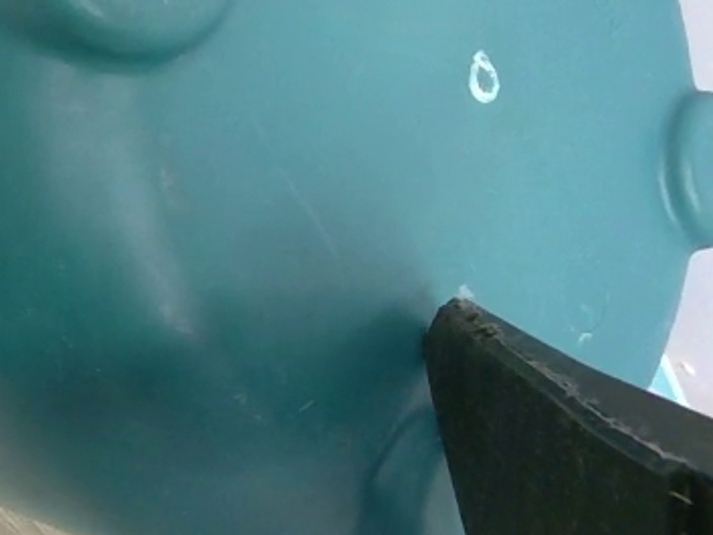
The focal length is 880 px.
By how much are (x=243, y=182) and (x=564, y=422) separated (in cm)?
5.3

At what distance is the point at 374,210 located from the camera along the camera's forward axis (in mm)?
141

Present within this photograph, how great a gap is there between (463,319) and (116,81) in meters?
0.06

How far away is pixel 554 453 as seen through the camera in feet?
0.35

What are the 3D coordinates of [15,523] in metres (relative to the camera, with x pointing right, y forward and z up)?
(-0.150, 0.371, -0.114)

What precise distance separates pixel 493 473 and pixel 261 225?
0.151 feet

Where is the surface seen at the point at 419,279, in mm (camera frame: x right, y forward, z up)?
(9, 148, -2)

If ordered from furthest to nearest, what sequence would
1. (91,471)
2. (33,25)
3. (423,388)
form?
(423,388) > (91,471) > (33,25)

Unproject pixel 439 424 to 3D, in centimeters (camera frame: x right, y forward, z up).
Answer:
(1.2, 14.7, -2.5)

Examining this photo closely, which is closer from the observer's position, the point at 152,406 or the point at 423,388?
the point at 152,406

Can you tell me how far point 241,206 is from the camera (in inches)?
4.90

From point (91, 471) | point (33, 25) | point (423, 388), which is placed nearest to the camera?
point (33, 25)

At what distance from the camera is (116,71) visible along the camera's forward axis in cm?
11.1

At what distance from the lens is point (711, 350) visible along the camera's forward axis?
2.167 feet

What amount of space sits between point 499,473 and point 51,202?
0.07 meters

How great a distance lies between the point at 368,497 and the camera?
0.14 meters

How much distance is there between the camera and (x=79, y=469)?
5.04 inches

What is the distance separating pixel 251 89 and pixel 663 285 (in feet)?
0.37

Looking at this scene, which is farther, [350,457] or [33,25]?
[350,457]

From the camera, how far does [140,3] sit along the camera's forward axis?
10.6cm

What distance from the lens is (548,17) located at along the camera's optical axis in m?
0.17

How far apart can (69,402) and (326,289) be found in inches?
1.63
